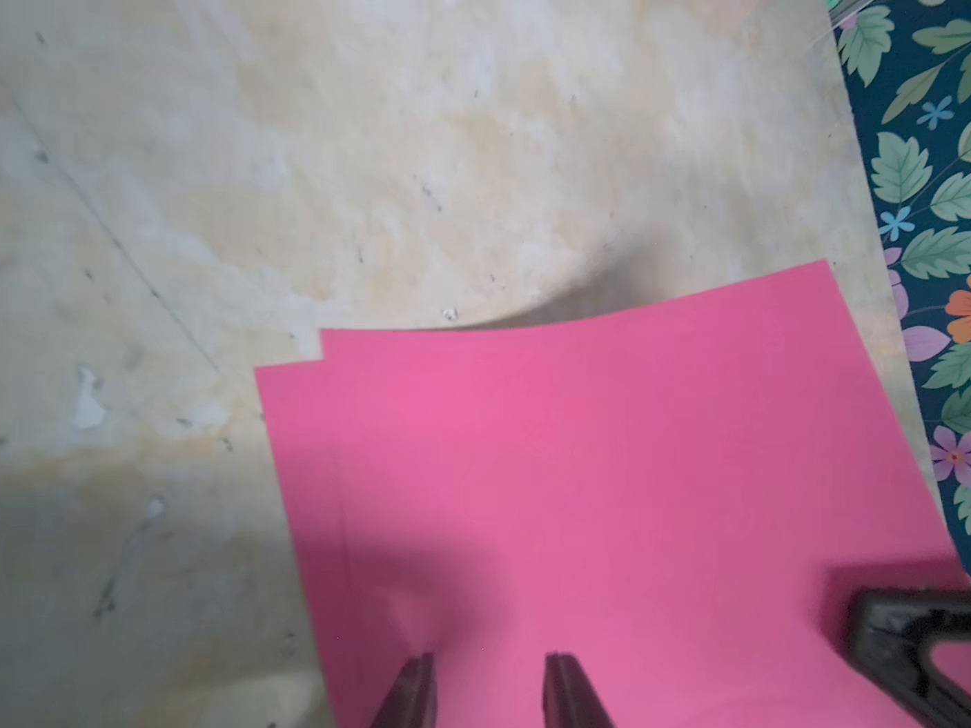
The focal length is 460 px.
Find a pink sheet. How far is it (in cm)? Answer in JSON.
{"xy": [623, 490], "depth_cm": 12.8}
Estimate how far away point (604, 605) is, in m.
0.123
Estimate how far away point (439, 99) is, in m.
0.140
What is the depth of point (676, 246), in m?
0.212
